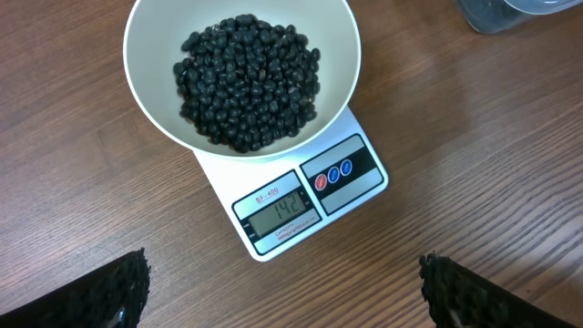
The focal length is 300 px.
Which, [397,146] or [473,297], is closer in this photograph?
[473,297]

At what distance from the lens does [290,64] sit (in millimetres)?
267

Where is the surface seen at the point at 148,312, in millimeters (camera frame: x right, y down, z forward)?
(-134, 136, 271)

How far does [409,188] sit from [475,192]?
0.240 feet

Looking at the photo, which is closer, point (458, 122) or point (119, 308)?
point (119, 308)

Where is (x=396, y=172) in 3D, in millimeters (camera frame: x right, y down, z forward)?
(110, 8, 311)

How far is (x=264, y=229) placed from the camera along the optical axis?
0.273 meters

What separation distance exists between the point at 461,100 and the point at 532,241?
0.168m

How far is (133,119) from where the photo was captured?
0.298m

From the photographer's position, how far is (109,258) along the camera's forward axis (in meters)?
0.276

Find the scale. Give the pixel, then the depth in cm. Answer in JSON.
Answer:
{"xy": [228, 177], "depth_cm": 27.3}

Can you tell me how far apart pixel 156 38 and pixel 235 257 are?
0.668 feet

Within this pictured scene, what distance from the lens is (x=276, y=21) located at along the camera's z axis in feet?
0.916

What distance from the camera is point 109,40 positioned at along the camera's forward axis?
1.018ft

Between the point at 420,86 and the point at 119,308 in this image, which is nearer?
the point at 119,308

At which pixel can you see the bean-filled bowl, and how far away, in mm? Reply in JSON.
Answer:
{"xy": [150, 109], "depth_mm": 206}

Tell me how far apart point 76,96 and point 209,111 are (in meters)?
0.160

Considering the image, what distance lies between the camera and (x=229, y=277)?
28.2 cm

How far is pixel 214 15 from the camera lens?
269 millimetres
